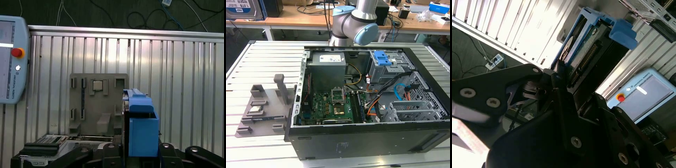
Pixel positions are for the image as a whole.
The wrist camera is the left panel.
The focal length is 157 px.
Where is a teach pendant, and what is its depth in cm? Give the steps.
Location: (9, 57)
Endpoints: (15, 16), (15, 103)
Apparent size = 103 - 16 = 87 px
Real size ≈ 29.2 cm
Depth = focal length × real size / apparent size = 157 × 29.2 / 87 = 52.7 cm
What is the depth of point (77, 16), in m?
1.402
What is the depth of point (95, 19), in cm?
140.2
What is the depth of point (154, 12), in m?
1.413
